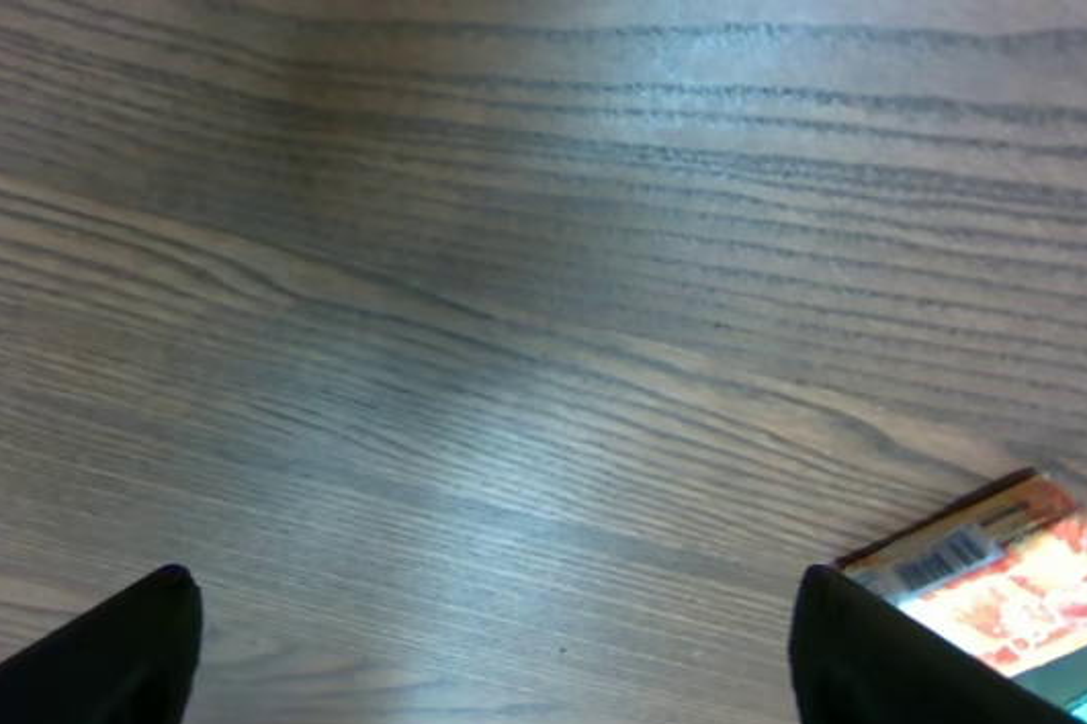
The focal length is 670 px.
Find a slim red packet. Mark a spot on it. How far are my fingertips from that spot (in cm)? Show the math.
Where the fingertips would meet: pixel (480, 605), depth ≈ 9.5 cm
Slim red packet: pixel (1006, 573), depth ≈ 20.1 cm
Ahead = object depth − fingertip depth = 20.1 − 9.5 = 10.6 cm
Right of the fingertips ≈ 16.0 cm
Down from the fingertips ≈ 2.9 cm
Distance = √(ahead² + right² + down²) = √(10.6² + 16.0² + 2.9²) = 19.4 cm
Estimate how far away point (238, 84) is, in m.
0.177
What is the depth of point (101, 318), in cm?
20.7
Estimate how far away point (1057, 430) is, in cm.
20.9
